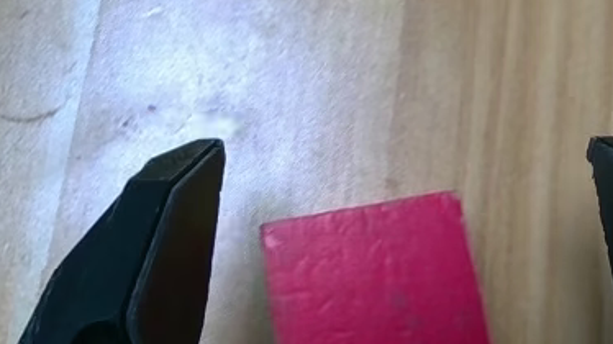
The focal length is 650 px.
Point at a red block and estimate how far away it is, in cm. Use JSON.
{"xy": [379, 295], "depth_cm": 11.5}
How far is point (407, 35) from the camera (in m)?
0.169
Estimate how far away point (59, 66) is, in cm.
16.2
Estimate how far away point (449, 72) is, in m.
0.167
